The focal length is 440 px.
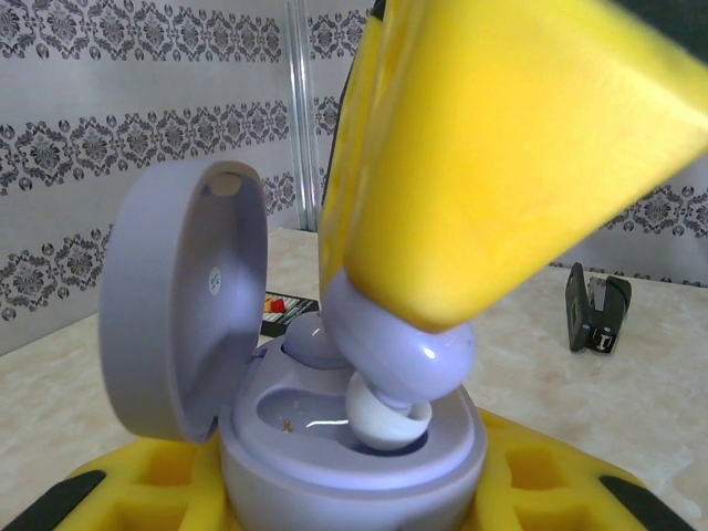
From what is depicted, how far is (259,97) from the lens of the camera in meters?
0.759

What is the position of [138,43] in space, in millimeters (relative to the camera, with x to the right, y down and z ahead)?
(-271, -294, 562)

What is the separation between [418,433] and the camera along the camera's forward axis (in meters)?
0.058

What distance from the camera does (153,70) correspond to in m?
0.586

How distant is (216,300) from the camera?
81 mm

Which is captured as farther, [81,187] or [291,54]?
[291,54]

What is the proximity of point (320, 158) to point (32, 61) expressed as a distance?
1.621 feet

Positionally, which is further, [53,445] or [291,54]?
[291,54]

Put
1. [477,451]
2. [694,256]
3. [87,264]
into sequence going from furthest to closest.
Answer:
[694,256] → [87,264] → [477,451]

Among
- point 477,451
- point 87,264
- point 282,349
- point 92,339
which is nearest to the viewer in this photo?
point 477,451

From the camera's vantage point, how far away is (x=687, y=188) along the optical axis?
578 mm

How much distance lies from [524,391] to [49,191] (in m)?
0.551

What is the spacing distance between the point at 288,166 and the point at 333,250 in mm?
817

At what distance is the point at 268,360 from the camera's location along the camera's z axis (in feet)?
0.257

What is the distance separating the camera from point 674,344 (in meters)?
0.428

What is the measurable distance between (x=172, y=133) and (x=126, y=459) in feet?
2.112

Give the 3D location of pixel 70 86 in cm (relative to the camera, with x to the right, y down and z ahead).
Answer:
(-32.2, -21.2, 50.1)

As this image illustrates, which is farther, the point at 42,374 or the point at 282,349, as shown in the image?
the point at 42,374

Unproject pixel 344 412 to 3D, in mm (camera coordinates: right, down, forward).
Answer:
(0, 21, 65)

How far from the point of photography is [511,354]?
1.410 ft

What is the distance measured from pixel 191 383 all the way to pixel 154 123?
62.8 cm

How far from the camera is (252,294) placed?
9.4 centimetres
